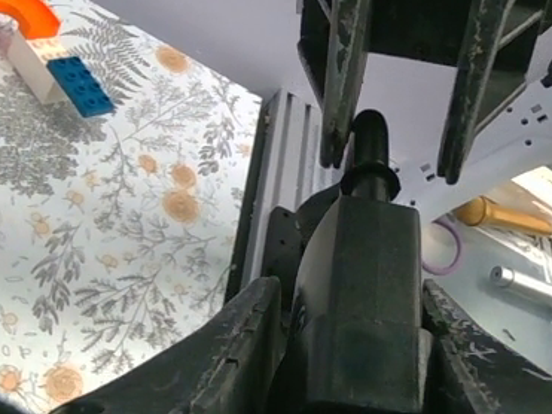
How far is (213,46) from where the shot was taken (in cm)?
83.7

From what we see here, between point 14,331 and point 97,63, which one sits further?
point 97,63

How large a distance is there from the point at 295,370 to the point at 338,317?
0.035 feet

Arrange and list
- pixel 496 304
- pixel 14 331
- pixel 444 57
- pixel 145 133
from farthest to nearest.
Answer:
pixel 496 304, pixel 145 133, pixel 14 331, pixel 444 57

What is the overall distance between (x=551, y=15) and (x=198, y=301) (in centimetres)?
41.5

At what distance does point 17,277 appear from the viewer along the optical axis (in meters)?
0.533

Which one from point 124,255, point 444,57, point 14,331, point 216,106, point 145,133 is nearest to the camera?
point 444,57

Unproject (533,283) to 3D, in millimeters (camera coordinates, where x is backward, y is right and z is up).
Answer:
(-895, 376, -112)

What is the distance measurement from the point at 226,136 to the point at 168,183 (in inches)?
4.71

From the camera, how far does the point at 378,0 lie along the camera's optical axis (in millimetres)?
205

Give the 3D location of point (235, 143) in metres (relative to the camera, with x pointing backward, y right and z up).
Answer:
(-0.764, -0.045, 0.074)

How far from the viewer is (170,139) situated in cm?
71.3

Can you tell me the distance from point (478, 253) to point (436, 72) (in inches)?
10.67

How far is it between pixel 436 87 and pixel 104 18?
0.426m

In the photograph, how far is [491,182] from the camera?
535 millimetres

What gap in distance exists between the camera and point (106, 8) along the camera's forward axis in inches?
31.96

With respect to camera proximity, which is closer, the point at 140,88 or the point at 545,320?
the point at 140,88

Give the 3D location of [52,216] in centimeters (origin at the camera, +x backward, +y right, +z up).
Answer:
(-58.2, -19.1, -0.8)

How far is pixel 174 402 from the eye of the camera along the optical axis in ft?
0.258

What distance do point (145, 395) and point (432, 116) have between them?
0.853 meters

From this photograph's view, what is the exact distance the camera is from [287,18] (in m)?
0.800

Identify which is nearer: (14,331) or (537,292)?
(14,331)

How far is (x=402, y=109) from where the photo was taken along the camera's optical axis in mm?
884
